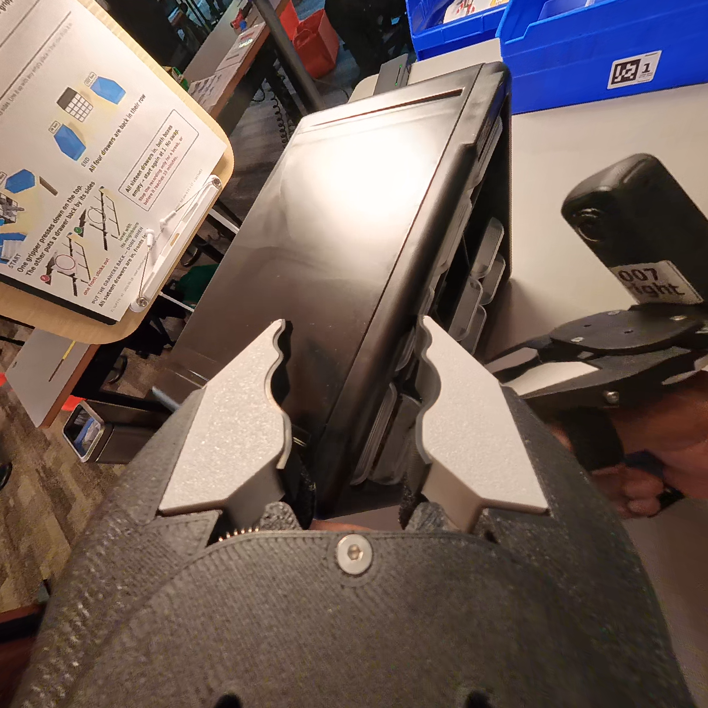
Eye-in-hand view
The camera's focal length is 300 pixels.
- estimated depth of the spot at pixel [250, 287] (centimeters): 19.2
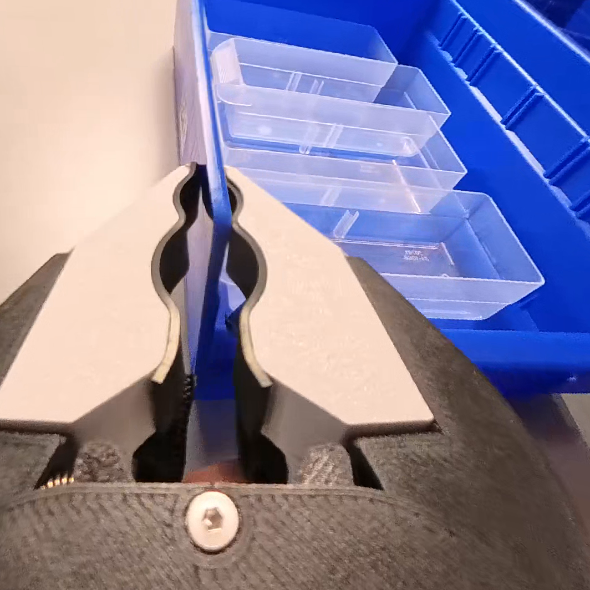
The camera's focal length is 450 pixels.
- estimated depth of the spot at pixel [121, 126] (centimeters): 24.5
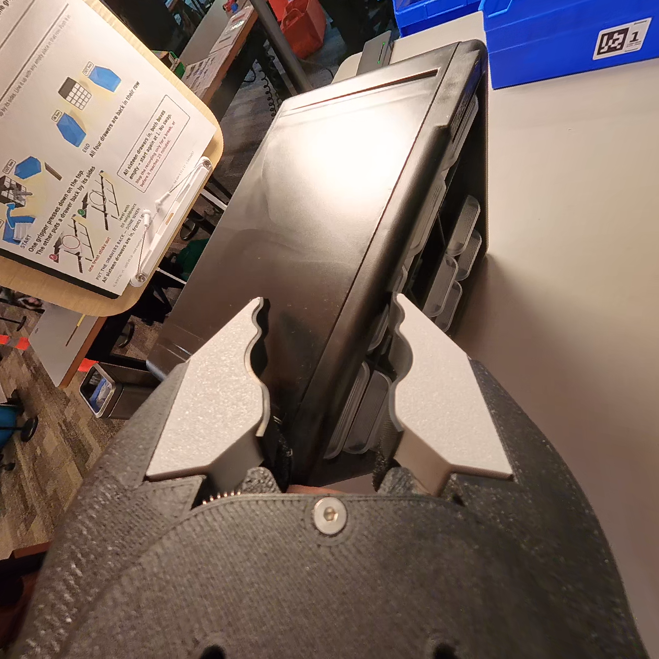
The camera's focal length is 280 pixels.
- estimated depth of the spot at pixel [310, 431] (centimeters): 12.6
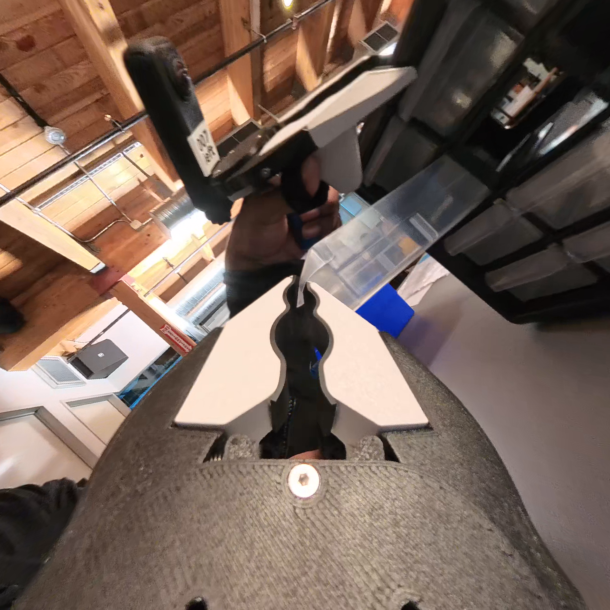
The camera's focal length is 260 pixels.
- estimated depth of the spot at pixel [601, 608] (centimeters): 9.5
